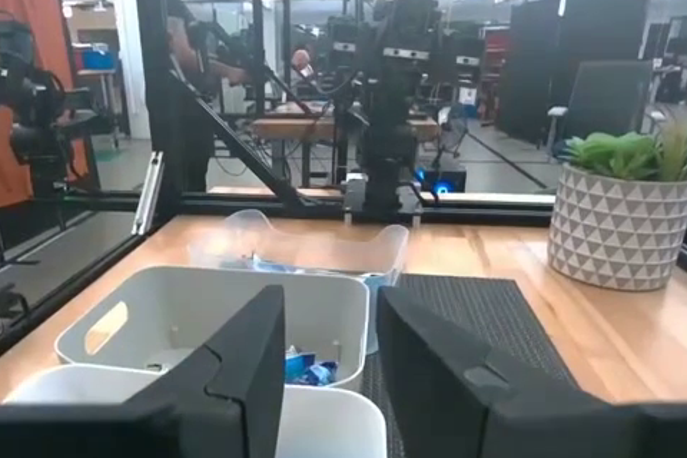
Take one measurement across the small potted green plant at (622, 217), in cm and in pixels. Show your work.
Real span ≈ 17.0 cm
Endpoints: (610, 286), (637, 134)
Apparent span = sqrt((637 - 610)^2 + (286 - 134)^2) = 154 px
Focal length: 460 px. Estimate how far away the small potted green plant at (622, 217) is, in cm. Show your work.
Distance from the camera = focal length * real span / apparent span = 460 * 17.0 / 154 = 50.8 cm
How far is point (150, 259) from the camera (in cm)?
60.6
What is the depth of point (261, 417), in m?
0.072
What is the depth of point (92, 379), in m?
0.265
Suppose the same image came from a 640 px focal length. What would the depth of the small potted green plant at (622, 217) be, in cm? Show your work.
Distance from the camera = focal length * real span / apparent span = 640 * 17.0 / 154 = 70.6 cm
